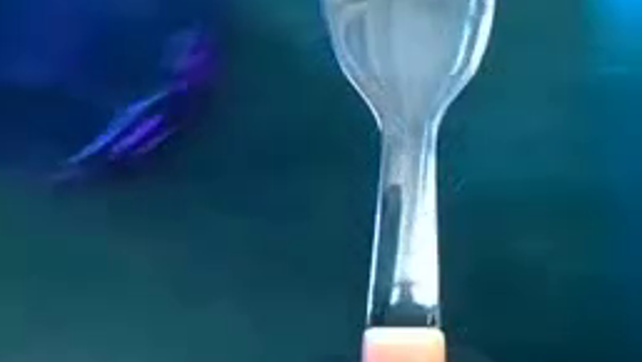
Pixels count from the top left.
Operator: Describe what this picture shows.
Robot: A shiny metal utensil with a pale pink or orange end stands out against a blurry dark teal and blue background, with a purple streak to the left.
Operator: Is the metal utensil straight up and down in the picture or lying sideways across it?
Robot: It runs straight up and down in the picture.
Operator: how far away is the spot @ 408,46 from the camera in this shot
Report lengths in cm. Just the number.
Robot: 11.7
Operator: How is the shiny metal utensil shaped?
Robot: It has a narrow neck that flares out into a wide, rounded head.
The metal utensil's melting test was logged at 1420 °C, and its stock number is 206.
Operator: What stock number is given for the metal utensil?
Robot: Stock number 206
